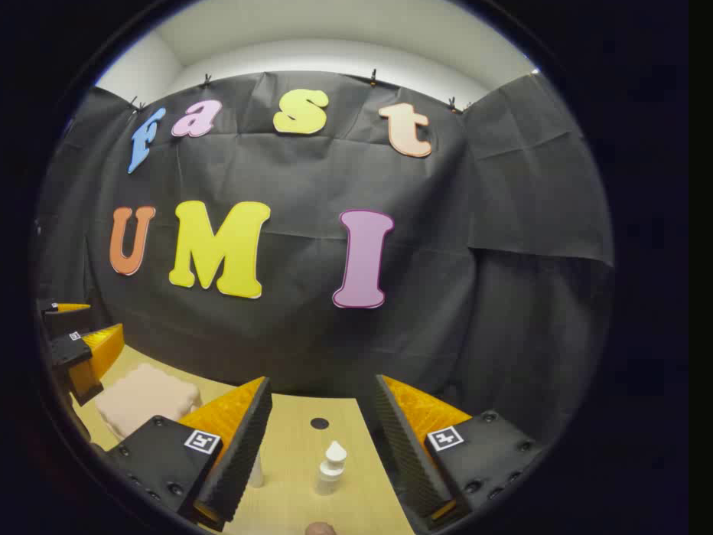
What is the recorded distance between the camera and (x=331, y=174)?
74.8cm

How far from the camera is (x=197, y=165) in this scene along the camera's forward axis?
2.187ft

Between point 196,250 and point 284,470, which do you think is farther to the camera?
point 196,250

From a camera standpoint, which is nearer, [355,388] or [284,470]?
[284,470]

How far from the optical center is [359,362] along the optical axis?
31.20 inches

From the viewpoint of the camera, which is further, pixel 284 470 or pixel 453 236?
pixel 453 236

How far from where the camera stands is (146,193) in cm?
64.0

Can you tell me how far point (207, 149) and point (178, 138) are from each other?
6.93 inches

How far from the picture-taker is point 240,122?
690 mm

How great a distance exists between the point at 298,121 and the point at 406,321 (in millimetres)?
865

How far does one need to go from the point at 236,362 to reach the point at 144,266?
512 mm

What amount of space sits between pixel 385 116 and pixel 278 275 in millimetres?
772

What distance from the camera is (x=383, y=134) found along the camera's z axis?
789 mm

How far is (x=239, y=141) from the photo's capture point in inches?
27.19

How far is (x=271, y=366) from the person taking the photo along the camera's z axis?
73.6 cm

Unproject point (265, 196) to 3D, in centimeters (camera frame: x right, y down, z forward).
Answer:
(-26.9, -25.4, 70.6)

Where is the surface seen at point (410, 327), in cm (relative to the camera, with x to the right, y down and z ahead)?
(19.1, 22.5, 83.1)

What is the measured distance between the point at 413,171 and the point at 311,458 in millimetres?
1013

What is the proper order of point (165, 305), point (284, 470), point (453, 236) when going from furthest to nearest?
point (453, 236) > point (165, 305) > point (284, 470)

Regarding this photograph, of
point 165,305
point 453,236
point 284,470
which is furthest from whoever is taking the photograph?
point 453,236

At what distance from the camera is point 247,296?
70.2 cm

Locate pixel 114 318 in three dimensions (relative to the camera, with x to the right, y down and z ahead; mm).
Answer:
(-948, 205, 623)

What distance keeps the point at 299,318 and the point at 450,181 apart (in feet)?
2.55
